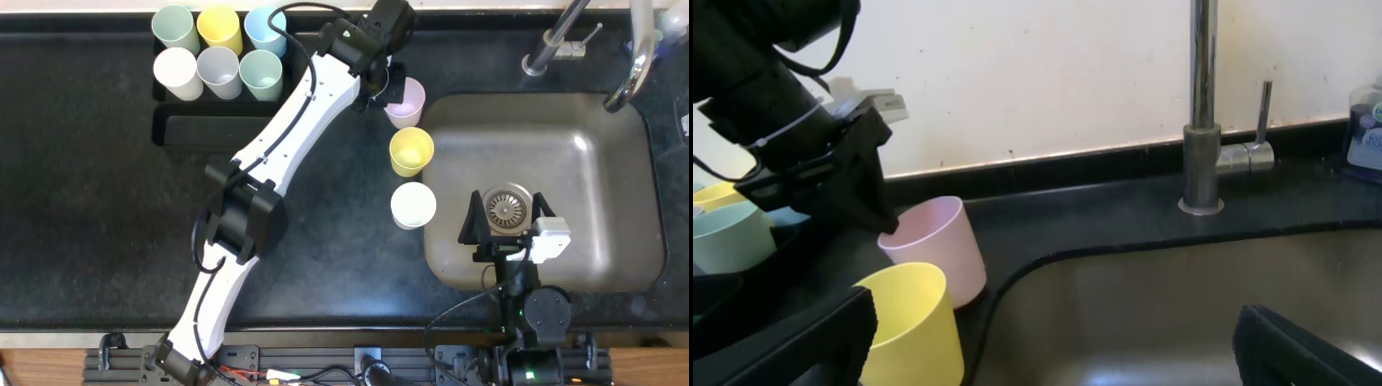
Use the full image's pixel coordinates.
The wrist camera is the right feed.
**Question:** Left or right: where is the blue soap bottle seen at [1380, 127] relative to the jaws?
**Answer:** right

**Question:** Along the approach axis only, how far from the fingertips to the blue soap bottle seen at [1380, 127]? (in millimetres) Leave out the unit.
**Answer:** 300

